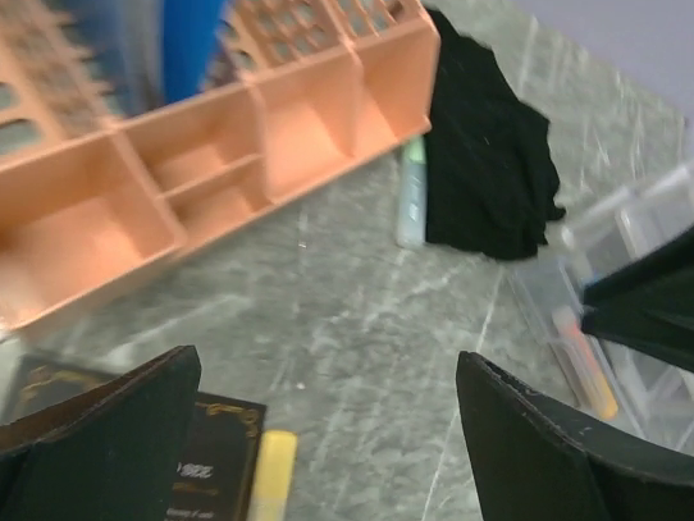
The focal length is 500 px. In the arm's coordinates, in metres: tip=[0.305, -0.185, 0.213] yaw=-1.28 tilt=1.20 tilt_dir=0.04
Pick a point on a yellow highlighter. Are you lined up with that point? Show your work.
Yellow highlighter: at (278, 446)
Spot straight below the gripper: (169, 392)
Offset right in the picture ≈ 0.069 m
Offset up in the picture ≈ -0.032 m
Picture right, in the arm's axes = (cos(yaw), sin(yaw)) = (cos(-1.28), sin(-1.28)) = (0.287, -0.958)
Picture up, in the arm's axes = (-sin(yaw), cos(yaw)) = (0.958, 0.287)
Move = offset right × picture right + offset up × picture up = 0.069 × (0.287, -0.958) + (-0.032) × (0.958, 0.287) = (-0.011, -0.075) m
New position = tip + move = (0.305, -0.185) + (-0.011, -0.075) = (0.294, -0.260) m
Length of the move = √((-0.011)² + (-0.075)²) = 0.076 m
Lined up (within 0.02 m)? 0.076 ≥ 0.02, so no
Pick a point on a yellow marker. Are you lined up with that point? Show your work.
Yellow marker: at (594, 382)
Spot straight below the gripper: (169, 392)
Offset right in the picture ≈ 0.397 m
Offset up in the picture ≈ 0.025 m
Picture right, in the arm's axes = (cos(yaw), sin(yaw)) = (cos(-1.28), sin(-1.28)) = (0.287, -0.958)
Picture up, in the arm's axes = (-sin(yaw), cos(yaw)) = (0.958, 0.287)
Move = offset right × picture right + offset up × picture up = 0.397 × (0.287, -0.958) + 0.025 × (0.958, 0.287) = (0.138, -0.373) m
New position = tip + move = (0.305, -0.185) + (0.138, -0.373) = (0.443, -0.558) m
Length of the move = √(0.138² + (-0.373)²) = 0.398 m
Lined up (within 0.02 m)? 0.398 ≥ 0.02, so no
